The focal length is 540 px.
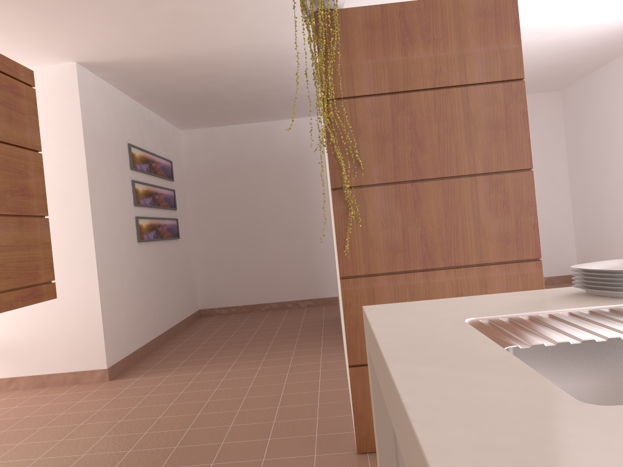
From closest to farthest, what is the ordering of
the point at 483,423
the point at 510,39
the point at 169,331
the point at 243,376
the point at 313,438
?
the point at 483,423 < the point at 510,39 < the point at 313,438 < the point at 243,376 < the point at 169,331

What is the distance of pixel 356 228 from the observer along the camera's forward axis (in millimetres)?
2417

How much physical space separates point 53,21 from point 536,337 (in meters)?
3.51

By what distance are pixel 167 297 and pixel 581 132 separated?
5.27 meters

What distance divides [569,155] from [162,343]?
549cm

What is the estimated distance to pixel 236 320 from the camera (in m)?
6.62

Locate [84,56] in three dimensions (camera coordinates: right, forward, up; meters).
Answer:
(-1.72, 4.08, 1.34)

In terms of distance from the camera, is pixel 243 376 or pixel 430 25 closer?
pixel 430 25

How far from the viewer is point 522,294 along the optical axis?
1481mm

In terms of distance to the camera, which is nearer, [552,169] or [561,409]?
[561,409]

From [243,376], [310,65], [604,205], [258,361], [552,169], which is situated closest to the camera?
[243,376]

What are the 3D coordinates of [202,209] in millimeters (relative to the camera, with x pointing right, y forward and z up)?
(-1456, 7191, 320)

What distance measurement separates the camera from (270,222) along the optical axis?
716cm

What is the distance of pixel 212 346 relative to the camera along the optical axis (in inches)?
203

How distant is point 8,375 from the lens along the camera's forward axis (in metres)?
4.24

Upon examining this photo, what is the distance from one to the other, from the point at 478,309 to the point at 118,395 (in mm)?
3172

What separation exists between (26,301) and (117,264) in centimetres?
208

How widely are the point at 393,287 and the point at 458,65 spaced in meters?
1.03

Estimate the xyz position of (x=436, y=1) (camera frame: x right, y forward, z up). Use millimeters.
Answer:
(554, 2392, 1029)

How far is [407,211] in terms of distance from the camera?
241cm

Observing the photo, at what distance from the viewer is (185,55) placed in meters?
4.27

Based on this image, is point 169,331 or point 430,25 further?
point 169,331

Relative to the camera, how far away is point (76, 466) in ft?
8.57
